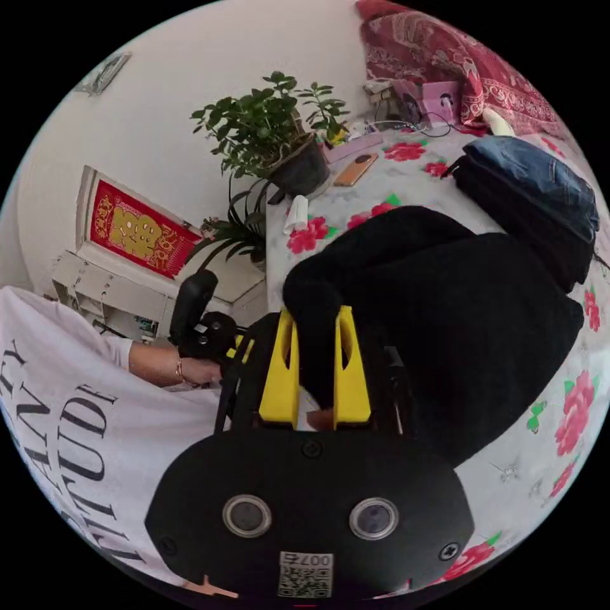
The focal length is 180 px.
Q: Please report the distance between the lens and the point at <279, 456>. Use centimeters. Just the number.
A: 4.2
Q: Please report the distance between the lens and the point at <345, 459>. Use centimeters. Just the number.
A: 4.1
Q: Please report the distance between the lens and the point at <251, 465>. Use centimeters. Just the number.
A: 3.9
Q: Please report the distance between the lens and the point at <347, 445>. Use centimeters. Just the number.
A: 4.4
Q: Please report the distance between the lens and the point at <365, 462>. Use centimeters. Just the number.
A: 3.9
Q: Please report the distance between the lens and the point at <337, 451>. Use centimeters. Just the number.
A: 4.3
